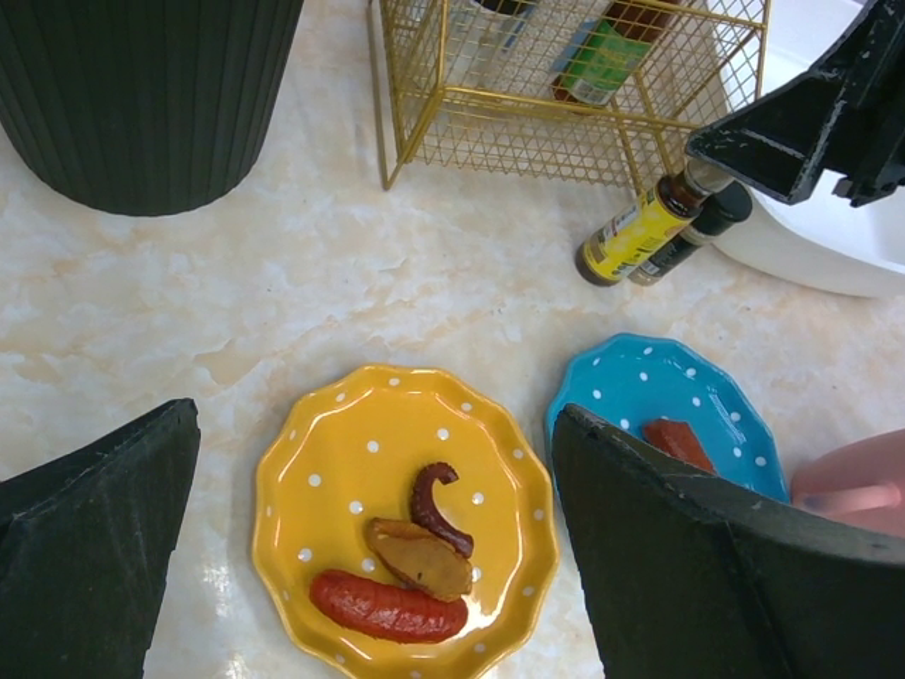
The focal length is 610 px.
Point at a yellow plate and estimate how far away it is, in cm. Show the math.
Pixel: (398, 418)
Edges: (256, 521), (553, 521)
Size in pixels = 553 - 256 = 297 px
Physical size ≈ 19.0 cm
Depth = focal length × physical size / size in pixels = 610 × 19.0 / 297 = 39.0 cm
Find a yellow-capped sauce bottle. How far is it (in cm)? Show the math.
Pixel: (648, 225)
Edges: (637, 203), (668, 241)
Size in pixels = √((668 - 637)² + (241 - 203)²) = 49 px
Physical size ≈ 3.6 cm
Depth = focal length × physical size / size in pixels = 610 × 3.6 / 49 = 44.8 cm
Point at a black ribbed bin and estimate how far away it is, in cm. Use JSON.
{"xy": [132, 84], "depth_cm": 30.7}
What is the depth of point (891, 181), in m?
0.314
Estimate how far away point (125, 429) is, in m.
0.123
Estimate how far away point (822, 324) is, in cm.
56.5
